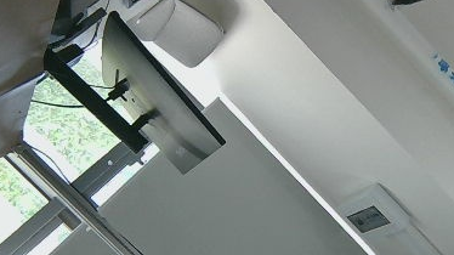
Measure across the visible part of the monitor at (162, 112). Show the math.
Actual size ≈ 31.5 cm
Edge pixels: (102, 40), (201, 159)
Size in the image = √((201 − 102)² + (159 − 40)²) = 155 px
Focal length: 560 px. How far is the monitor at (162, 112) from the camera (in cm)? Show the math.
Depth = focal length × actual size / size in the image = 560 × 31.5 / 155 = 113.8 cm
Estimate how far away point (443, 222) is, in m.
2.596
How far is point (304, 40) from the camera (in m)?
2.390
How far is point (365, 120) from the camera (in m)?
2.468
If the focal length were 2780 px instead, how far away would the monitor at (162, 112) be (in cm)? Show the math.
Depth = focal length × actual size / size in the image = 2780 × 31.5 / 155 = 565.0 cm
